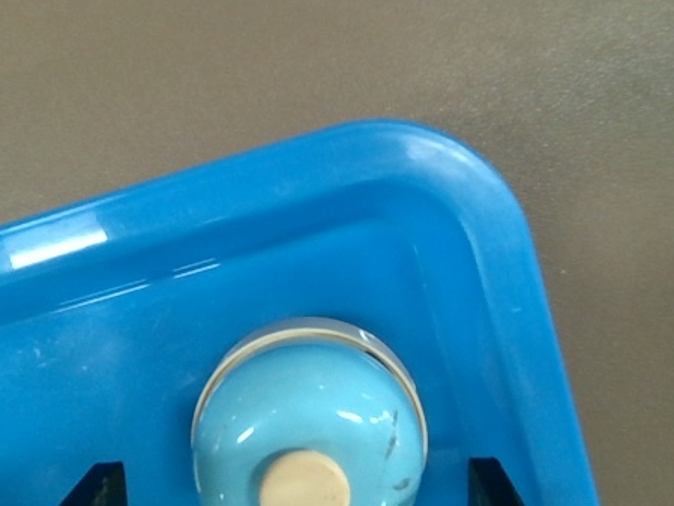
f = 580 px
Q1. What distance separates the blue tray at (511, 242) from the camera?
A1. Roughly 13.2cm.

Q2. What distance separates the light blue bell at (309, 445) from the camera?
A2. Roughly 12.9cm.

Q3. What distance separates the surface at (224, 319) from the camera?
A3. Roughly 16.5cm.

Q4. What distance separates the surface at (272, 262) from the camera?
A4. Roughly 16.3cm.

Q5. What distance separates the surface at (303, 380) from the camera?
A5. Roughly 13.4cm.

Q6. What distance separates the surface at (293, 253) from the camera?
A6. Roughly 16.3cm.

